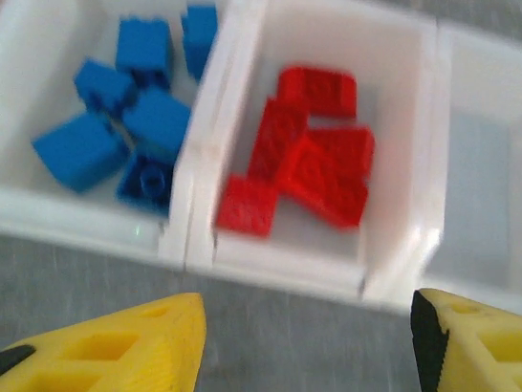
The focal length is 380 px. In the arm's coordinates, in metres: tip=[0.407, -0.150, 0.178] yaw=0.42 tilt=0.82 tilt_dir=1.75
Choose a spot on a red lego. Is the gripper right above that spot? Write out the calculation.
Red lego: pixel (328, 91)
Going straight down, the gripper lands at: (249, 306)
Error right in the picture ≈ 0.050 m
Error up in the picture ≈ 0.149 m
Picture right, in the arm's axes = (cos(yaw), sin(yaw)) = (cos(0.42), sin(0.42)) = (0.913, 0.408)
Picture up, in the arm's axes = (-sin(yaw), cos(yaw)) = (-0.408, 0.913)
Move = error right * picture right + error up * picture up = 0.050 * (0.913, 0.408) + 0.149 * (-0.408, 0.913) = (-0.015, 0.156) m
Goal = tip + move = (0.407, -0.150) + (-0.015, 0.156) = (0.392, 0.006) m
Length of the move = sqrt((-0.015)^2 + 0.156^2) = 0.157 m
Lined up (within 0.02 m)? 0.157 >= 0.02, so no
